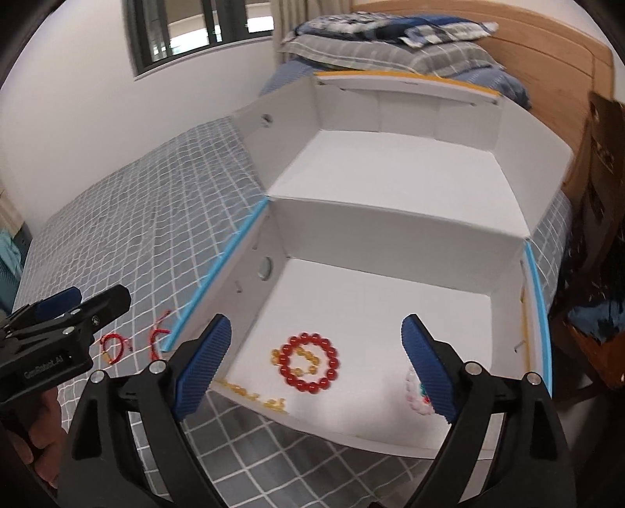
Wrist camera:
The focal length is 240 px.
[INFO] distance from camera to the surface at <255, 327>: 30 centimetres
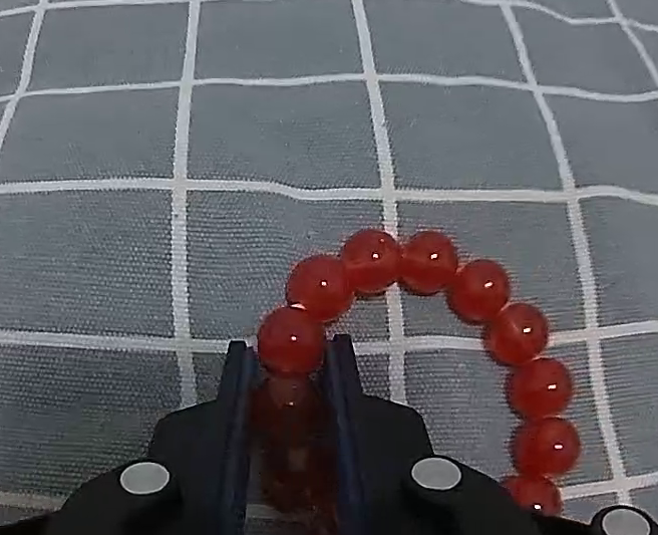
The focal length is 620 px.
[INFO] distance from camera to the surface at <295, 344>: 12 centimetres
